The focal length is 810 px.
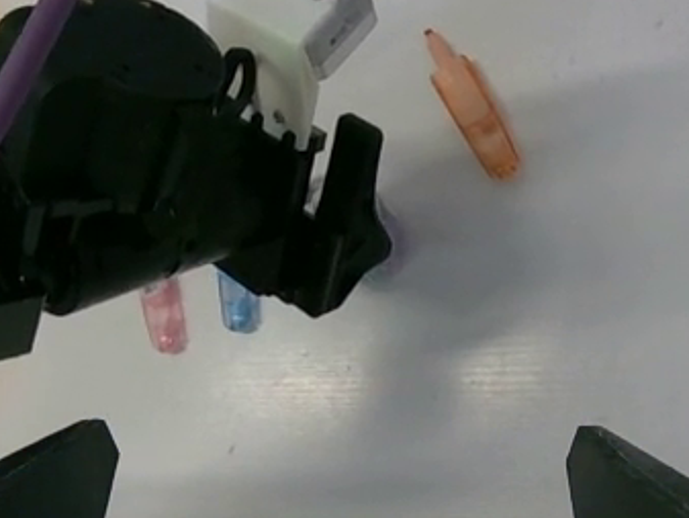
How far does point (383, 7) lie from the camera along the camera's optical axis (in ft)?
1.794

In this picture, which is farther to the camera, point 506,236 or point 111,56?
point 506,236

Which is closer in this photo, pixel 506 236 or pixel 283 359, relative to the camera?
pixel 506 236

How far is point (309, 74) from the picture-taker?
334mm

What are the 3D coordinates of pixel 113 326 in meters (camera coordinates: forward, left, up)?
(0.590, 0.169, -0.050)

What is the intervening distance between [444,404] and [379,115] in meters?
0.192

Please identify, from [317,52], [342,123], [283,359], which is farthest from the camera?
[283,359]

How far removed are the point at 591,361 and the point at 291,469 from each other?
20.1 cm

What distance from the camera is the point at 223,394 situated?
0.541m

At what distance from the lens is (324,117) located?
1.802 feet

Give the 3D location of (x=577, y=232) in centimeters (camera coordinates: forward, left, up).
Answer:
(46.3, -13.5, 1.5)

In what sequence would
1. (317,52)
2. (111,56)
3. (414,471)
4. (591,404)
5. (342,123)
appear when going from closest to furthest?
(111,56) < (317,52) < (342,123) < (591,404) < (414,471)

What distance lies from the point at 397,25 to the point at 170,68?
30.0 cm

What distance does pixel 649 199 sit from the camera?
450 millimetres

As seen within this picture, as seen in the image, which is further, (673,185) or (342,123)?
(673,185)

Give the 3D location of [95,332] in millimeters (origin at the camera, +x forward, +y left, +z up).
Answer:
(597, 185, -55)

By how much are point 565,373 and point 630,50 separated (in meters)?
0.191

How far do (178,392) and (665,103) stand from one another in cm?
36.1

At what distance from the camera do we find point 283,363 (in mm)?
526

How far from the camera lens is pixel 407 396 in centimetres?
48.6

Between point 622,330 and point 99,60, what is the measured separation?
0.313m

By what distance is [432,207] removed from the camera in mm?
504

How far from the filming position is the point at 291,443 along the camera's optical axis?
51.3 centimetres
